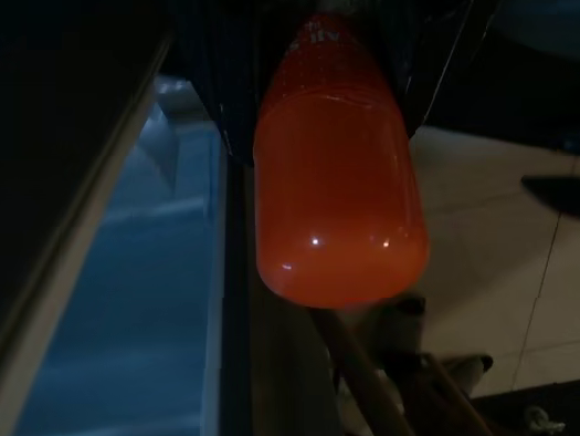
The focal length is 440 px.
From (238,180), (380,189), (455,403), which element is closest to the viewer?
(380,189)

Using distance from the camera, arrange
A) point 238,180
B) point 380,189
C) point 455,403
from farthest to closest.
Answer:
point 455,403, point 238,180, point 380,189

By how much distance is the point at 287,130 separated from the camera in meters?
0.067

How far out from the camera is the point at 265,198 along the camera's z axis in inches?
2.65

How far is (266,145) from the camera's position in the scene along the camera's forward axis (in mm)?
70

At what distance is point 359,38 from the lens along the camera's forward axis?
7.8 centimetres

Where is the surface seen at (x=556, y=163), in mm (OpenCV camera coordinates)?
(534, -110, 888)

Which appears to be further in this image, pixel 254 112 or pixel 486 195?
pixel 486 195

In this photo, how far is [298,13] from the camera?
7.5cm

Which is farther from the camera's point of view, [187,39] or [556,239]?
[556,239]

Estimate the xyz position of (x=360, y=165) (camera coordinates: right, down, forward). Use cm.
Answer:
(1.0, -0.7, 6.1)

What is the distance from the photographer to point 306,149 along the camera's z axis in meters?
0.064

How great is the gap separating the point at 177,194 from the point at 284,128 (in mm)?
488

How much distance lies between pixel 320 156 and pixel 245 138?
1.02 inches

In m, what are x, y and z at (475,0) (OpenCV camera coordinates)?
(0.025, -0.030, 0.060)

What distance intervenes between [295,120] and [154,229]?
1.614 feet

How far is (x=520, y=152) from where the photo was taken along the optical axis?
0.870 metres

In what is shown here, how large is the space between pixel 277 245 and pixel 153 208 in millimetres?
481

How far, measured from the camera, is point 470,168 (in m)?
0.875

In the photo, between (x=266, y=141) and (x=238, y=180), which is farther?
(x=238, y=180)

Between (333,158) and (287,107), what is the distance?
0.012 metres

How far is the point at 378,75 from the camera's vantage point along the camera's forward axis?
69mm

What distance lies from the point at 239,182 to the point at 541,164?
674 millimetres
